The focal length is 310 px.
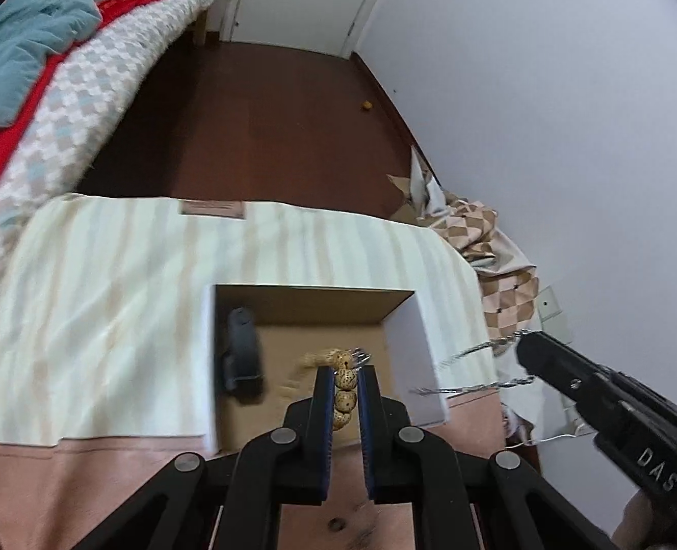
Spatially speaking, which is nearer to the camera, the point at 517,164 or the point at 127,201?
the point at 127,201

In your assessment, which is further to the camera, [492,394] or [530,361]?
[492,394]

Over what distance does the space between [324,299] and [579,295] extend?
2.497 feet

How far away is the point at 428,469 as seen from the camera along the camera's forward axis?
62mm

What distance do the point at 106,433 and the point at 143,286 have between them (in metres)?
0.138

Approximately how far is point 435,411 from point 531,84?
101.0 cm

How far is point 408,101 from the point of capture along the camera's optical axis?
1357 mm

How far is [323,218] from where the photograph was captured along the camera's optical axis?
0.370 meters

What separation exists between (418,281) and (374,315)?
0.316 ft

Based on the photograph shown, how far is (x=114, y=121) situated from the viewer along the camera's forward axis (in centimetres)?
40.5

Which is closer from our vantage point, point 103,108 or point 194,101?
point 103,108

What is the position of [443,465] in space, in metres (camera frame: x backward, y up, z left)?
(-0.064, -0.047, -0.026)

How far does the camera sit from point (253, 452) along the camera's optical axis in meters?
0.070

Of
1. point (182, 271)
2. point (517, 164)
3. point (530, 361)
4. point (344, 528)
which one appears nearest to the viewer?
point (530, 361)

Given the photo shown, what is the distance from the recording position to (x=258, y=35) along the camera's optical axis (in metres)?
1.575

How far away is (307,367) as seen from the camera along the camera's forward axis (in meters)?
0.268

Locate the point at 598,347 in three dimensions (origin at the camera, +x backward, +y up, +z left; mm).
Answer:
(-581, -176, -669)

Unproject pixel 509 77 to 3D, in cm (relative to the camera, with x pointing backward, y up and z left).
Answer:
(-78.5, 67.6, -56.6)

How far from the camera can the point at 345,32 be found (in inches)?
65.84

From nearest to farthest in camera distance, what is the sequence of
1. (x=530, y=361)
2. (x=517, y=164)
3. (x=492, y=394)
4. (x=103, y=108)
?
(x=530, y=361) < (x=492, y=394) < (x=103, y=108) < (x=517, y=164)

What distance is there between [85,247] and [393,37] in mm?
1843

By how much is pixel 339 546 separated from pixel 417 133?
1.475 meters

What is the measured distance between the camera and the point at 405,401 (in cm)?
27.4
